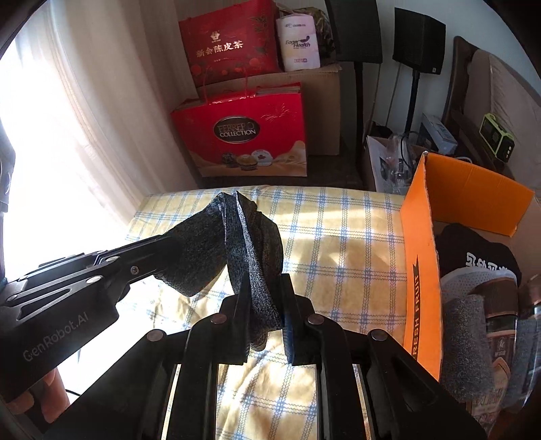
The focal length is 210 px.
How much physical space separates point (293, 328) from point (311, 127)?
54.6cm

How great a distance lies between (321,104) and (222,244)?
0.47 meters

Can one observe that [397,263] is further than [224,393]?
Yes

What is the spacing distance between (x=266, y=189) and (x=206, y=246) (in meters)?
0.16

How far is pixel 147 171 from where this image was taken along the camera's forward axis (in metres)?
0.41

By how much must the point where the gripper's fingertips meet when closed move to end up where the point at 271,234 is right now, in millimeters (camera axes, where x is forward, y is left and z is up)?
(8, -3, 30)

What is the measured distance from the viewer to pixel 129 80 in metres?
0.25

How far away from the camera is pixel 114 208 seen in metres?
0.28

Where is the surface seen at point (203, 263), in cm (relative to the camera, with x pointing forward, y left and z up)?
(13.9, 4.3, -2.7)

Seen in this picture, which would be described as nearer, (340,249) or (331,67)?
(340,249)

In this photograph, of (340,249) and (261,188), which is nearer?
(340,249)

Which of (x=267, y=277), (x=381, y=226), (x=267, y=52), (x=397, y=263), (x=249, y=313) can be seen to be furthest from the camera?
(x=267, y=52)

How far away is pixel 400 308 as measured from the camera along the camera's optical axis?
0.16m

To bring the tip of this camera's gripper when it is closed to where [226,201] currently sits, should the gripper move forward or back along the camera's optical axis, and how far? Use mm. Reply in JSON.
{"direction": "forward", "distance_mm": 21}

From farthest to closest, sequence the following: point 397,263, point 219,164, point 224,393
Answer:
point 219,164 > point 397,263 > point 224,393

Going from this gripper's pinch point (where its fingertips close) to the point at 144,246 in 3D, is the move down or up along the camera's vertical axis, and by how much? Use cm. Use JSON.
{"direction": "up", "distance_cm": 2.4}

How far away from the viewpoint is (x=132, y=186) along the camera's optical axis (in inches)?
13.04

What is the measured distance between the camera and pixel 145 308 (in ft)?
0.68

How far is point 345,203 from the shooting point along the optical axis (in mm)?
245

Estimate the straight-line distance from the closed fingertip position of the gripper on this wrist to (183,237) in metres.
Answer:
0.06

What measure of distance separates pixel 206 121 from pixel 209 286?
15.77 inches

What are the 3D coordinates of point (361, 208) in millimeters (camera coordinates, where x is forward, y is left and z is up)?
(237, -119, 20)

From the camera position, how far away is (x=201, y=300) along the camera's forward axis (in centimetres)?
20.7

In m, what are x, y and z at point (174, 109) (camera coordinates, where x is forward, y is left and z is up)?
(0.442, 0.232, 0.296)

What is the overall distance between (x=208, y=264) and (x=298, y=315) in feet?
0.27

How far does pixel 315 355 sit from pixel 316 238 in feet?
0.56

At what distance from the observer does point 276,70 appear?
1.318 ft
